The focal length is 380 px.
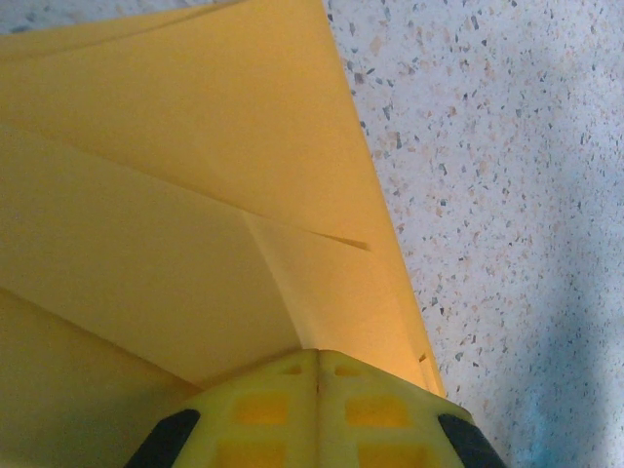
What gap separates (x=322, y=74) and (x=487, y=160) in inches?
3.09

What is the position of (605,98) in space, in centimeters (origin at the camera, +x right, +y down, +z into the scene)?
(15.4, -7.1, 19.7)

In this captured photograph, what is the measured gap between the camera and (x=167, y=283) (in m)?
0.071

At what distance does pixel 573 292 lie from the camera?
18.8cm

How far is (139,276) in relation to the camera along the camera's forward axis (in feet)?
0.223

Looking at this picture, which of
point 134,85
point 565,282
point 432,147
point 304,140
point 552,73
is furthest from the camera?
point 565,282

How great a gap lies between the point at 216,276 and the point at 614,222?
0.786ft

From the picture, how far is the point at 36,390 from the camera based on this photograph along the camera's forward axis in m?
0.061

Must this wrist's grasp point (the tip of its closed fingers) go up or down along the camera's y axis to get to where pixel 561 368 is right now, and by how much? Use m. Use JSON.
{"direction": "down", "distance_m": 0.032}

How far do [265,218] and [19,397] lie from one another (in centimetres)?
5.2

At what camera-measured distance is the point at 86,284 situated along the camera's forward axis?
0.063 m

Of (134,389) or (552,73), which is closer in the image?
(134,389)

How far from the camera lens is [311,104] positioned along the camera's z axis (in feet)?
0.281

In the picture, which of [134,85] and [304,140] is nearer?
[134,85]

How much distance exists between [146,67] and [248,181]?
0.027 meters

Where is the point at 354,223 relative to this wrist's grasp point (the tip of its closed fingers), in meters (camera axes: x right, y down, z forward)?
(0.009, -0.037, 0.003)

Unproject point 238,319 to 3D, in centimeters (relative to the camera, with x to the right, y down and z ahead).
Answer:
(-1.5, 1.8, 8.0)

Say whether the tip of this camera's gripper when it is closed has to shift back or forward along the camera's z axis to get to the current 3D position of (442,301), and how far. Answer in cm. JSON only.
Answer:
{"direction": "forward", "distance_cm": 3.1}

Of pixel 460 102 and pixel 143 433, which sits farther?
pixel 460 102

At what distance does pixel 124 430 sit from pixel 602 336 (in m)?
0.249

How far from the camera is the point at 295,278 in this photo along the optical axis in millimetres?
86

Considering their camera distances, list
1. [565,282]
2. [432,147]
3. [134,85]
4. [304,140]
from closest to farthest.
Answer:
[134,85] → [304,140] → [432,147] → [565,282]

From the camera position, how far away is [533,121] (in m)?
0.153

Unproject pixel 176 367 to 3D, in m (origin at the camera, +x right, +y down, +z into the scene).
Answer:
(-0.026, 0.026, 0.074)

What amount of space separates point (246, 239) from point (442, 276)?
73mm

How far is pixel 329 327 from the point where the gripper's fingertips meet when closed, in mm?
12

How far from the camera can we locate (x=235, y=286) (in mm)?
78
